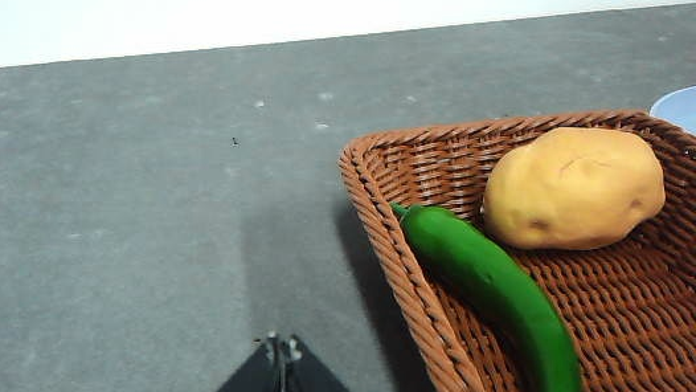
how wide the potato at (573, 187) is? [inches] 3.4
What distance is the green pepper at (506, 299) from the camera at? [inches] 10.3
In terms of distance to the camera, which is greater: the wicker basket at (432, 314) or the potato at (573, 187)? potato
